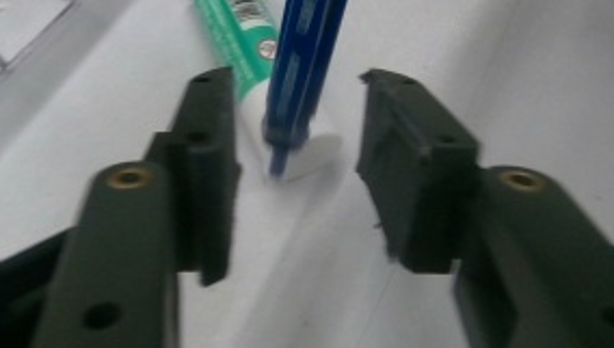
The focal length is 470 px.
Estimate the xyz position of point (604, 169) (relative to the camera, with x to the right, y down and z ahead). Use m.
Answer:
(0.099, -0.002, 0.165)

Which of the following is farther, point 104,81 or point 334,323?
point 104,81

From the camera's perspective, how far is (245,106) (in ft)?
0.496

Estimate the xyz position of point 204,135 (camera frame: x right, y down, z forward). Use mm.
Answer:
(-18, -7, 83)

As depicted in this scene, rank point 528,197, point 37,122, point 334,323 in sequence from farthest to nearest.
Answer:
point 37,122
point 334,323
point 528,197

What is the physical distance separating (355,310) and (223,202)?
76 millimetres

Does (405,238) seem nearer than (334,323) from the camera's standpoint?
Yes

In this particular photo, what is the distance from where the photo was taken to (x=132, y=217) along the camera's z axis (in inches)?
2.65

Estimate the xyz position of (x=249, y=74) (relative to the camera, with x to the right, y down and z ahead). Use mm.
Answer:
(-19, -32, 150)

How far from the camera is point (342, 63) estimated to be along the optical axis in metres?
0.181

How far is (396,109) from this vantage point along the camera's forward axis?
0.095 metres

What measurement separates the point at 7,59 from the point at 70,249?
0.527 feet

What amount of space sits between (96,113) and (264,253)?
85 mm

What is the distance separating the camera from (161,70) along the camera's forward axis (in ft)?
0.590

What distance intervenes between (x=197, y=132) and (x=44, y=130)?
0.383ft

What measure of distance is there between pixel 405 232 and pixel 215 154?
39 millimetres

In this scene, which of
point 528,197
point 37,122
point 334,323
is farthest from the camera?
point 37,122

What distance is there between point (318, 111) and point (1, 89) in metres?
0.129

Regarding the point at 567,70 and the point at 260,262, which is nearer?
the point at 260,262

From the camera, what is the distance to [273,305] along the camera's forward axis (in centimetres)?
14.4

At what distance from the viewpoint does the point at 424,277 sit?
14.8cm

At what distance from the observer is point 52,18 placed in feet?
0.619

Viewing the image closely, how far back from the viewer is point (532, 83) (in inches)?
7.04
